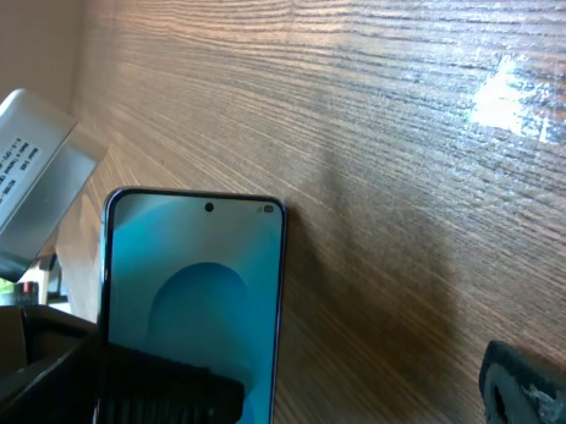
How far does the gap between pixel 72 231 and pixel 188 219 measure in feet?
1.821

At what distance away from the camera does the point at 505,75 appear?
97 millimetres

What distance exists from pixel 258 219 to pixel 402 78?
70mm

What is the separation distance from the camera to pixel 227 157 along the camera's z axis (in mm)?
213

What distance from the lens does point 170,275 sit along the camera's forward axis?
14.1cm

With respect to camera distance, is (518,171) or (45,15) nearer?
(518,171)

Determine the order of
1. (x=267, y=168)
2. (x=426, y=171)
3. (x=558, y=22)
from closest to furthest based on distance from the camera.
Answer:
(x=558, y=22) < (x=426, y=171) < (x=267, y=168)

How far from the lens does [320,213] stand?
151 mm

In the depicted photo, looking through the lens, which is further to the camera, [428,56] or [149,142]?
[149,142]

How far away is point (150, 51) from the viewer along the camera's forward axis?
13.07 inches

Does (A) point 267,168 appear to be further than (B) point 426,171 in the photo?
Yes

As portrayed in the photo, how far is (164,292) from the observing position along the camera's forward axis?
14.1cm

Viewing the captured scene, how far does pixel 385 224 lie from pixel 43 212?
0.096 meters

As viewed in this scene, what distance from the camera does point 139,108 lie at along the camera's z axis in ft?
1.150

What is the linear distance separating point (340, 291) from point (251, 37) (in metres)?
0.135

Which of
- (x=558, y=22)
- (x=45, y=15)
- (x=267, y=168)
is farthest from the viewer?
(x=45, y=15)

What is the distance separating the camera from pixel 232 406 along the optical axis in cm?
14.6

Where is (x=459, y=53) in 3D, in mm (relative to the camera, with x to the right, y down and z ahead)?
(49, -44, 108)

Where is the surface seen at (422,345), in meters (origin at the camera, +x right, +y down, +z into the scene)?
(0.040, 0.038, 0.113)

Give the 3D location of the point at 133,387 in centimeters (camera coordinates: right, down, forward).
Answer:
(-4.4, 5.2, 11.7)

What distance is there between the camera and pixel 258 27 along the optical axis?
195mm

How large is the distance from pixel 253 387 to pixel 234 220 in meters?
0.066
